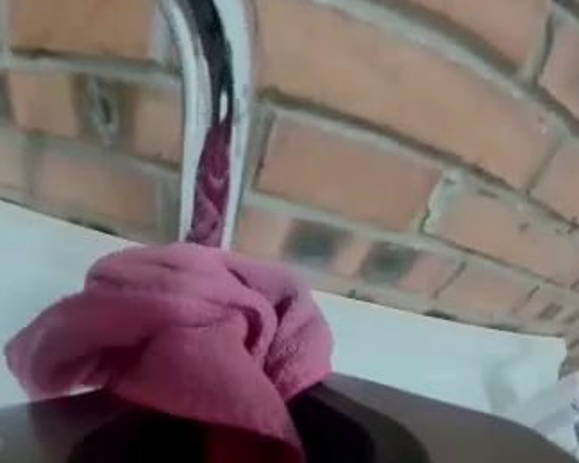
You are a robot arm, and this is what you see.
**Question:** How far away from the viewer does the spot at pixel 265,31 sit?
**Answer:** The depth is 4.3 in.

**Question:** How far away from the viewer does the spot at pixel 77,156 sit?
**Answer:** The depth is 5.9 in.

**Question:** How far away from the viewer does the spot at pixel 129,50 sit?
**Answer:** The depth is 4.4 in.

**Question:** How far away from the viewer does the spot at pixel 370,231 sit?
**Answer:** The depth is 7.5 in.

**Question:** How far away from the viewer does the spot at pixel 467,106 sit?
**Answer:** The depth is 5.1 in.

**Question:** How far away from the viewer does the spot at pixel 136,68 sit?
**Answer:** The depth is 4.6 in.

